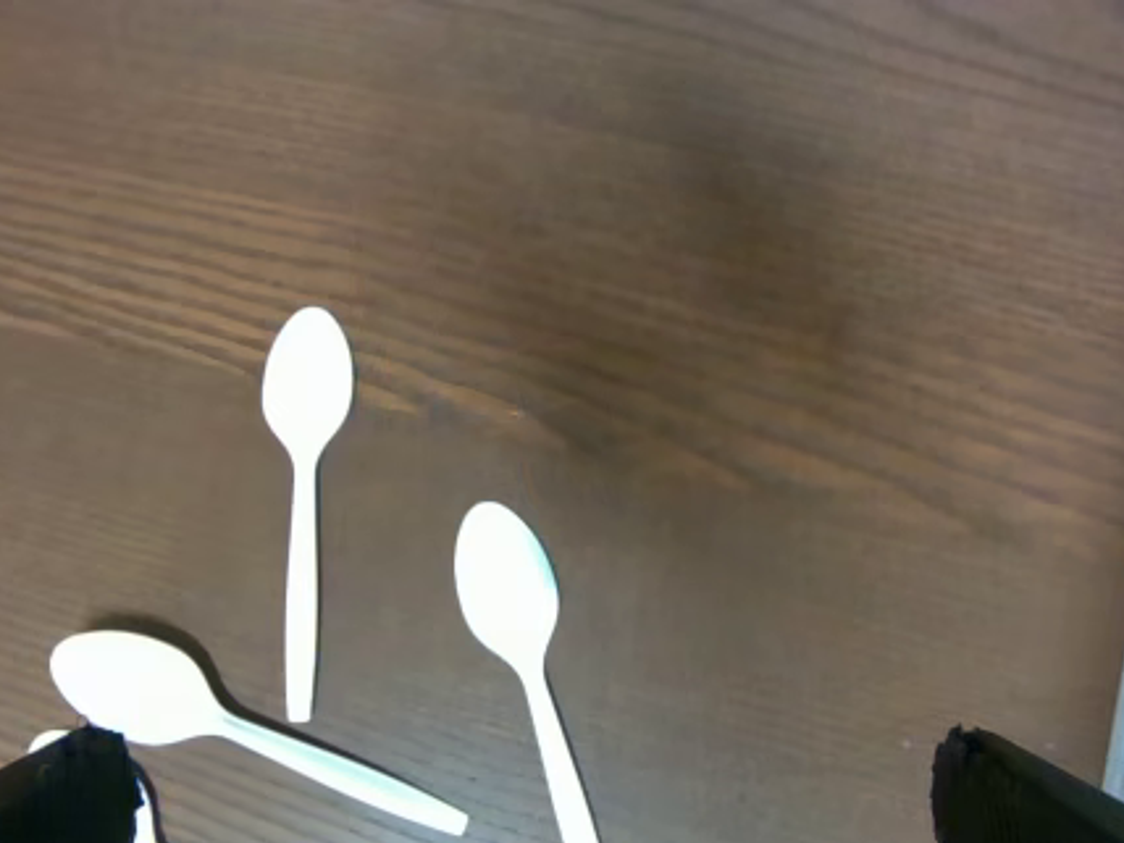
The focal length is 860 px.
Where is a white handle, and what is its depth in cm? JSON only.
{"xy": [340, 773], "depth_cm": 32.3}
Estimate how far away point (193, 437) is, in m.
0.35
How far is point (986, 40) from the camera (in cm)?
37.1
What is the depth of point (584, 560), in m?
0.34
